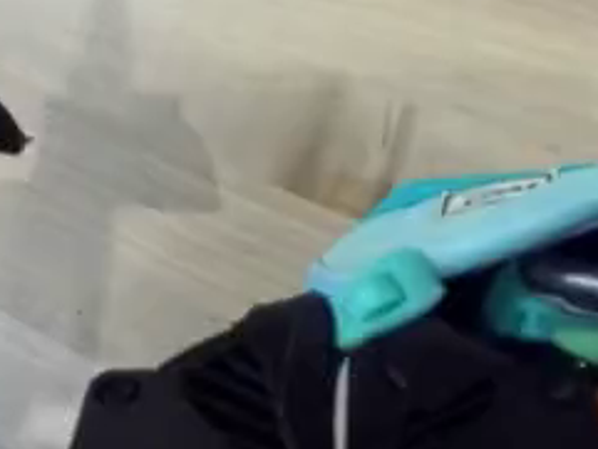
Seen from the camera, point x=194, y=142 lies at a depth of 0.357 metres.
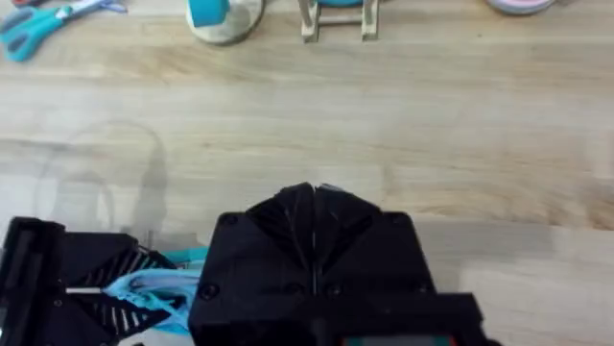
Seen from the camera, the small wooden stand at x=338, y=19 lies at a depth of 0.400 metres.
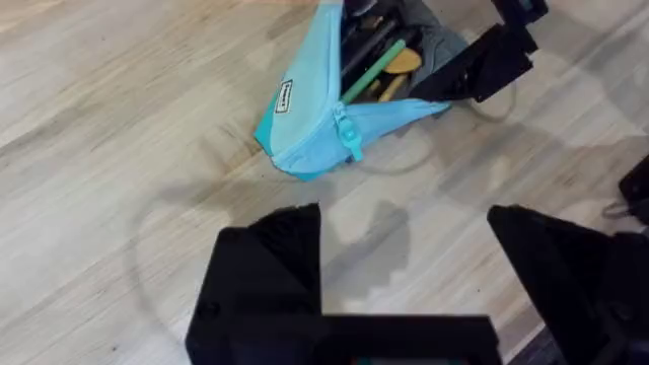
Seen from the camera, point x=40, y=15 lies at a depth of 0.355 metres.
